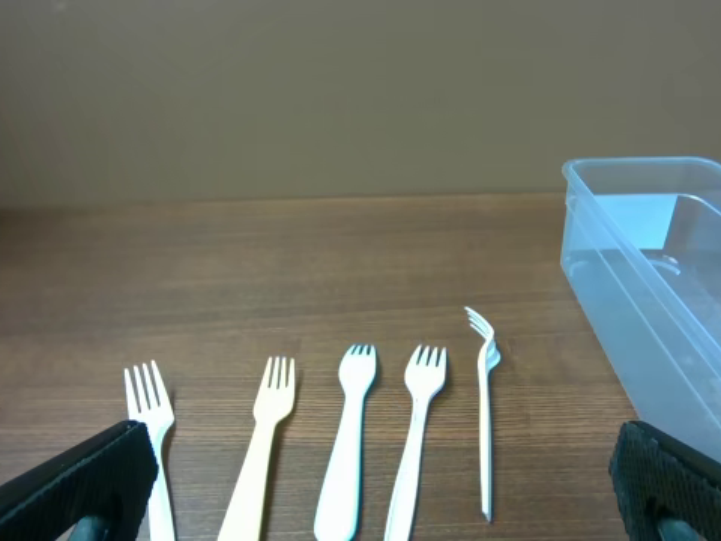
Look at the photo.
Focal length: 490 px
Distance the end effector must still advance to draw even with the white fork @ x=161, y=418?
6.8in.
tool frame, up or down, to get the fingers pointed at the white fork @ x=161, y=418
Down.
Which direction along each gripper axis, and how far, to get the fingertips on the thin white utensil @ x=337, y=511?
1.0in left, then 6.2in down, then 4.2in forward.
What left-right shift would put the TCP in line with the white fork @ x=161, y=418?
5.8in left.
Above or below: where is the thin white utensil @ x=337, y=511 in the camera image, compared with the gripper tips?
Below.
